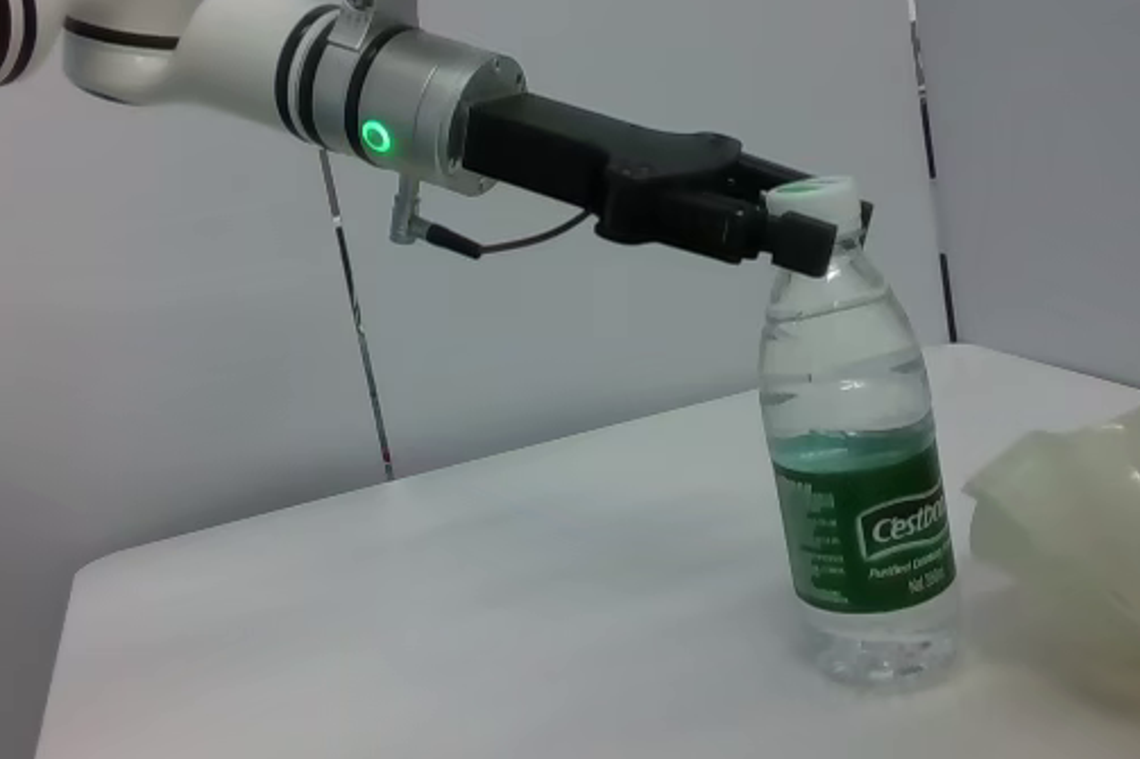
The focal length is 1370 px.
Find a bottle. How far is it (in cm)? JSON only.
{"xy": [844, 370], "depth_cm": 48.7}
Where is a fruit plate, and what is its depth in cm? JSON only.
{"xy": [1075, 506], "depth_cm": 55.7}
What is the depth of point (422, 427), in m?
0.923
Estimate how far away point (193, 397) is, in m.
0.879
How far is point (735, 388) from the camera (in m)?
0.970
